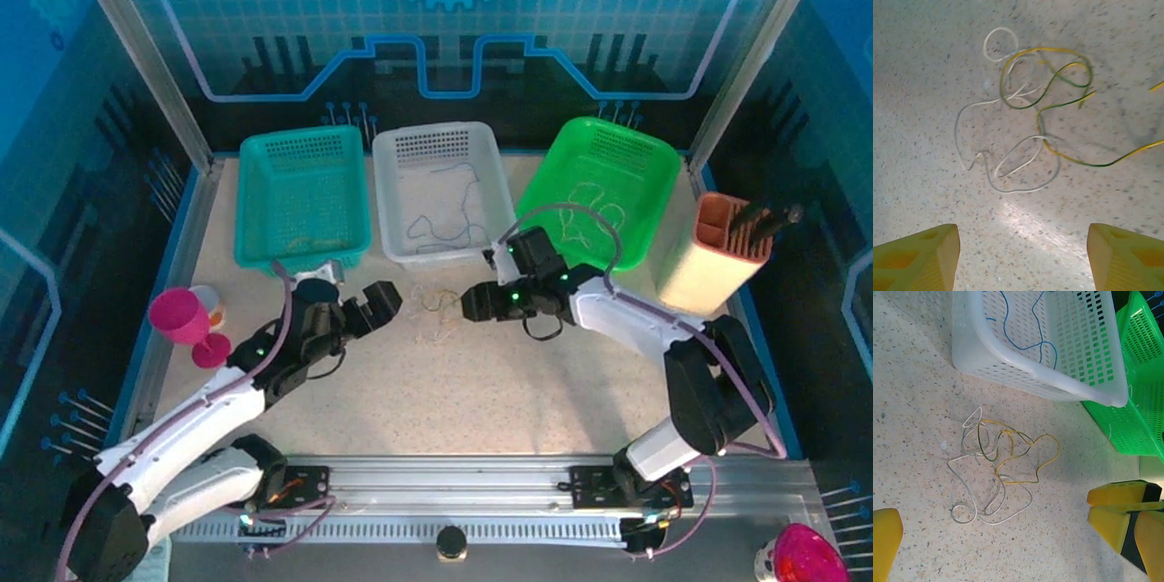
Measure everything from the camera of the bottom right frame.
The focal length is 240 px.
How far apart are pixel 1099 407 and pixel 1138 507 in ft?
0.853

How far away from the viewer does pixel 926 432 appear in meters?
0.234

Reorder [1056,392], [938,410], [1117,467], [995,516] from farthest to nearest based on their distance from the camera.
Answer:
1. [1117,467]
2. [1056,392]
3. [995,516]
4. [938,410]

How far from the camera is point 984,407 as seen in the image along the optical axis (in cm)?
29.3

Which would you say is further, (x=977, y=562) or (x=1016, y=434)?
(x=1016, y=434)

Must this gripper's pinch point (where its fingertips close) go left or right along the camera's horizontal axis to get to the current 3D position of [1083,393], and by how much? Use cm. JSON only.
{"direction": "right", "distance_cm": 6.9}

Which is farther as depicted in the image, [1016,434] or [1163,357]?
[1163,357]

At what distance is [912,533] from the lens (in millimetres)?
207

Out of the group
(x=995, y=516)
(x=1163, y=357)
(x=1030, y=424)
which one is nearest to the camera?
(x=995, y=516)

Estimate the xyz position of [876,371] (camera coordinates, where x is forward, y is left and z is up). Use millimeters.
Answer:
(214, 132, 60)

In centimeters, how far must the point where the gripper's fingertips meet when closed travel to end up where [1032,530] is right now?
22.9

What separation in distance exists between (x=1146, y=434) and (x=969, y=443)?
31.0 cm

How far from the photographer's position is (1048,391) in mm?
316

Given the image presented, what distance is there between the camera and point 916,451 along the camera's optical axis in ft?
0.735

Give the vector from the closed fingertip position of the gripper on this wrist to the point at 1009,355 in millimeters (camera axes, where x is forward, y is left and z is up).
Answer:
(93, 7, 98)

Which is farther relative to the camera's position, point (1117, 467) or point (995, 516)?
point (1117, 467)

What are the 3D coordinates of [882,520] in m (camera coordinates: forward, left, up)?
(0.081, 0.048, -0.030)

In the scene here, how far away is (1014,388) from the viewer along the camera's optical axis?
31.7 cm

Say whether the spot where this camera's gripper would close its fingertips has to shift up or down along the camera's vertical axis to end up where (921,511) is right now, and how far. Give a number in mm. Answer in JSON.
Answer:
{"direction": "down", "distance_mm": 36}

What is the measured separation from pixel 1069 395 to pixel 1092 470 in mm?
174

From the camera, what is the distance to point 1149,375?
2.167 ft

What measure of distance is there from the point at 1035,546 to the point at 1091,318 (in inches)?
13.96

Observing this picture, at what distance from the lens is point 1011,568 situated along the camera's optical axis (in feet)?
0.887

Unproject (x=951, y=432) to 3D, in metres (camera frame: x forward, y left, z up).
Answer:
(0.254, 0.073, 0.004)

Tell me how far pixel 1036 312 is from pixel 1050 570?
15.77 inches

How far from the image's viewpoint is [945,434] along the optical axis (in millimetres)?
248

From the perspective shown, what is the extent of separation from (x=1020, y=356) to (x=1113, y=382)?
205mm
